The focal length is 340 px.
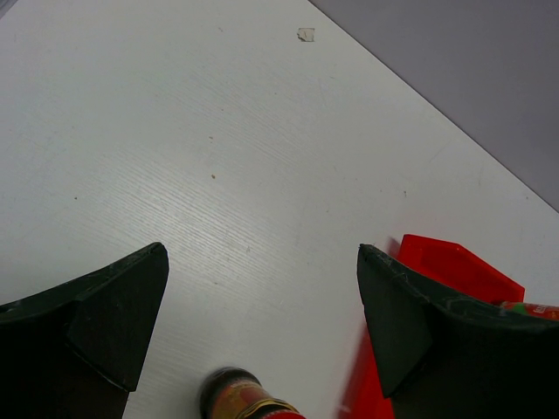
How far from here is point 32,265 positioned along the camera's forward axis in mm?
306

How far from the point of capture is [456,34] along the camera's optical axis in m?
0.442

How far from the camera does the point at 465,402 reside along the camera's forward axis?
2.70 inches

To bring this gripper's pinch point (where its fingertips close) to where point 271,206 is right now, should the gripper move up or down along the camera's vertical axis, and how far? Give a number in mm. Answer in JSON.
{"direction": "up", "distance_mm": 24}

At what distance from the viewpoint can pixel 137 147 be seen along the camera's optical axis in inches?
14.07

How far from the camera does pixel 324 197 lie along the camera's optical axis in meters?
0.444

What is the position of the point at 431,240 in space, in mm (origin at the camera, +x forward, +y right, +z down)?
(440, 205, 36)

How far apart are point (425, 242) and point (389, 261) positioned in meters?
0.362

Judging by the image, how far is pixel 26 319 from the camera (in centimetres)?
6.7

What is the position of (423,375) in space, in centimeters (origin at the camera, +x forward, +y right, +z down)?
(8.4, 3.7, 4.0)

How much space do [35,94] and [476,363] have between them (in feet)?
1.311

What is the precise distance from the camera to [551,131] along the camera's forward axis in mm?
515

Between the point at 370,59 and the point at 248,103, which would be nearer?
the point at 248,103

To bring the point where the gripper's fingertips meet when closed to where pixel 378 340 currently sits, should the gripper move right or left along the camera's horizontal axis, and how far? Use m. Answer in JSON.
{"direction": "right", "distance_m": 0.042}

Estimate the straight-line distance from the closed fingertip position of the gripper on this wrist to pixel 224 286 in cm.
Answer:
23.9

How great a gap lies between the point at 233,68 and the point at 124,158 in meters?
0.172

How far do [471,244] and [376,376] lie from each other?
28.5cm

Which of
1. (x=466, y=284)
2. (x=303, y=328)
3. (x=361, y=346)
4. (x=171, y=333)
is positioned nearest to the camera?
(x=171, y=333)

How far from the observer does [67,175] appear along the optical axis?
1.074 feet

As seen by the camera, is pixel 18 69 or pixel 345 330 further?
pixel 345 330

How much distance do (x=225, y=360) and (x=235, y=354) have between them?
0.039ft

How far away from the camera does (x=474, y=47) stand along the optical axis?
0.447 metres

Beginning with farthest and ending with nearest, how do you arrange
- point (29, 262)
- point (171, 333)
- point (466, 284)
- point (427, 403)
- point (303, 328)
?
point (466, 284) → point (303, 328) → point (171, 333) → point (29, 262) → point (427, 403)

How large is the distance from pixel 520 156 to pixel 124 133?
62.2 centimetres

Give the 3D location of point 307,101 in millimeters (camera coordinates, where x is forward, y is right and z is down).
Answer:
(454, 46, -147)

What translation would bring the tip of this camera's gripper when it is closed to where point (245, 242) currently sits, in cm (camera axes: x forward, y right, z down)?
(24.3, -2.5, 1.7)
